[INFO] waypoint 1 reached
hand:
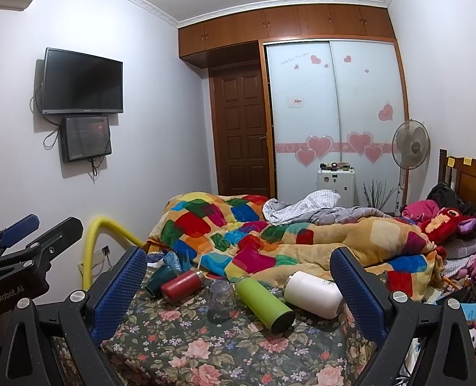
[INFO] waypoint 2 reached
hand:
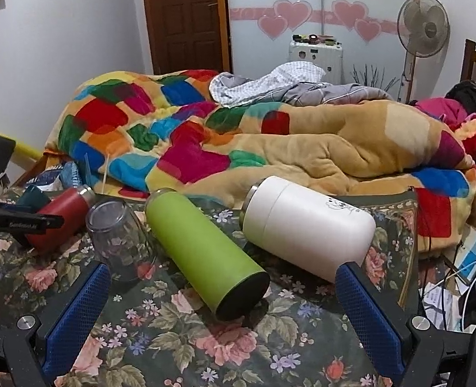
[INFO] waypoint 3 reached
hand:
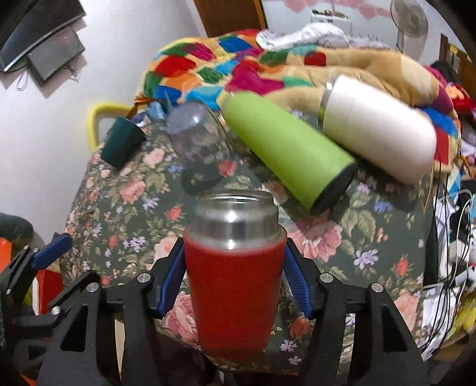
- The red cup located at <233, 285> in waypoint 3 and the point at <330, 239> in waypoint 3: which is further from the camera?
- It would be the point at <330, 239> in waypoint 3.
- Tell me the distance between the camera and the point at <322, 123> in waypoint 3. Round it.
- I'd estimate 0.2 metres.
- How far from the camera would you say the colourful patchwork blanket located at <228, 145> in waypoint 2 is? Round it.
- About 0.7 metres from the camera.
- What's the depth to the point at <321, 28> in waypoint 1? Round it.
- Its depth is about 1.8 metres.
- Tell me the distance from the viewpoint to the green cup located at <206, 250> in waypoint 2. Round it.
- Roughly 0.3 metres.
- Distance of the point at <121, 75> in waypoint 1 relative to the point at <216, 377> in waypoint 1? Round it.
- Around 2.0 metres.
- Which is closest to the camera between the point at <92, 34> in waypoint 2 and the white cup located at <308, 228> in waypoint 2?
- It looks like the white cup located at <308, 228> in waypoint 2 is nearer.
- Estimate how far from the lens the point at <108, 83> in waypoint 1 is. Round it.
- Depth: 1.3 metres.
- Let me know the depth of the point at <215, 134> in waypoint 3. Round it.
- 0.2 metres from the camera.
